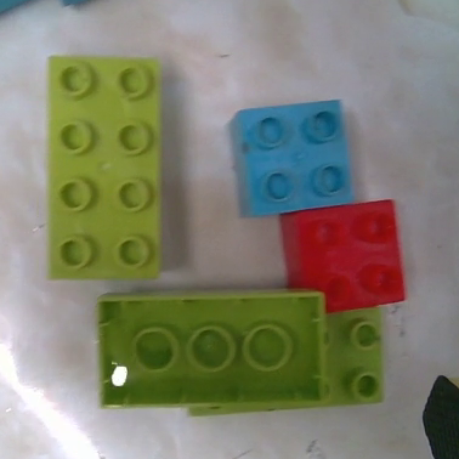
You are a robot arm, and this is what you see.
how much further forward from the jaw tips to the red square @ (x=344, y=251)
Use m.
Looks like 0.057m.
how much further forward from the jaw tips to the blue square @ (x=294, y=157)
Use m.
Looks like 0.067m.
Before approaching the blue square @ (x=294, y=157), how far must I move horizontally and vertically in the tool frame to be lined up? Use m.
Go 0.029m right and 0.028m up.
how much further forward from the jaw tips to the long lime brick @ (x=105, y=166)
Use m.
Looks like 0.061m.
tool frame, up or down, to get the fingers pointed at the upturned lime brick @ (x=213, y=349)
Shift down.
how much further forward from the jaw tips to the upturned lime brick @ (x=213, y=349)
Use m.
Looks like 0.040m.
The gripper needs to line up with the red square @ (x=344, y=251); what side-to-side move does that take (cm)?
Best guess: 4.5cm right.
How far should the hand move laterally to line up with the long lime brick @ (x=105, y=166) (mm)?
26mm left, more or less.
